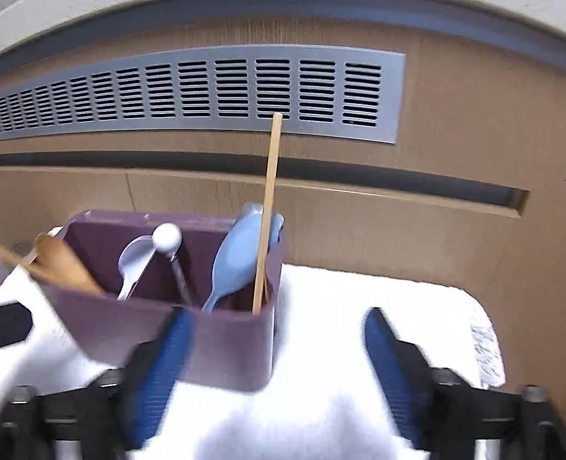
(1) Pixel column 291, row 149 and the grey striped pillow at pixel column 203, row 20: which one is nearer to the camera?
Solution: I can't tell, because I don't see any grey striped pillow.
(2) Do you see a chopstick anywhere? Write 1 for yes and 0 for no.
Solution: 1
